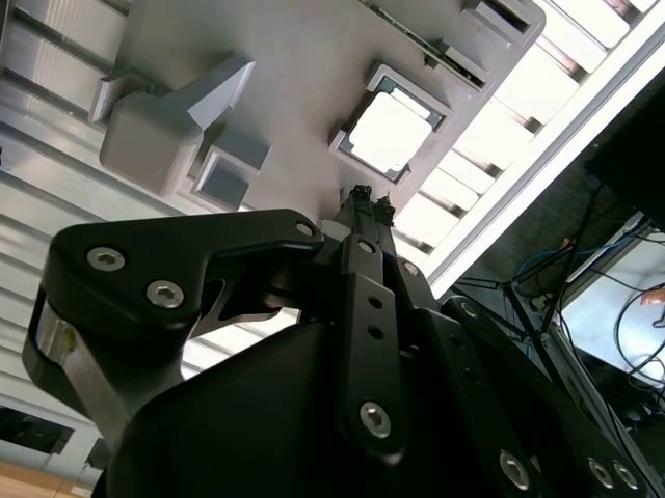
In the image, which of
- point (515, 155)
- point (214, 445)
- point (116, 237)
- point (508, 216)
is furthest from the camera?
point (508, 216)

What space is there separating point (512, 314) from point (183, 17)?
4.128 feet

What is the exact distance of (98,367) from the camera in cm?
6.8

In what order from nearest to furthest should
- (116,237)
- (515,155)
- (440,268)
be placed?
(116,237) < (515,155) < (440,268)

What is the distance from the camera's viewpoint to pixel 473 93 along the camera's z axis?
0.865 feet

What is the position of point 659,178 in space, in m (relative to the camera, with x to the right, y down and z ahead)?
(0.778, -0.162, 0.964)

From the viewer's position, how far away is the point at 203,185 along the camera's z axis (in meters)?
0.270

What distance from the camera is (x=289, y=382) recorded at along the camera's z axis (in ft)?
0.237

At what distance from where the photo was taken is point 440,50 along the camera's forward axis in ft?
0.810

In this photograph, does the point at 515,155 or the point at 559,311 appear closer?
the point at 515,155

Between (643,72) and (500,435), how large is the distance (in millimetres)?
297

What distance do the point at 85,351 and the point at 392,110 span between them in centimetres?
22.9

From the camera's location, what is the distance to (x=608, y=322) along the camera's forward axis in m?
1.311

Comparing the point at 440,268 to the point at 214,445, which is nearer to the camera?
the point at 214,445

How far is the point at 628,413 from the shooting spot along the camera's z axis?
5.399 feet

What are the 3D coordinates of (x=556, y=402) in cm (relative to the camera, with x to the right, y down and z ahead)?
(5.1, 3.5, 9.2)

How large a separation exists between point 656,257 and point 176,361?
145.9 cm

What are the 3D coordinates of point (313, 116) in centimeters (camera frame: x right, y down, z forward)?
(-1.2, -8.7, 27.6)

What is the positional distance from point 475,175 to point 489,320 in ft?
0.687

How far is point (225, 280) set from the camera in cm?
9.7

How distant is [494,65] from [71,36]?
26.8 centimetres

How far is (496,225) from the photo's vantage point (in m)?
0.326
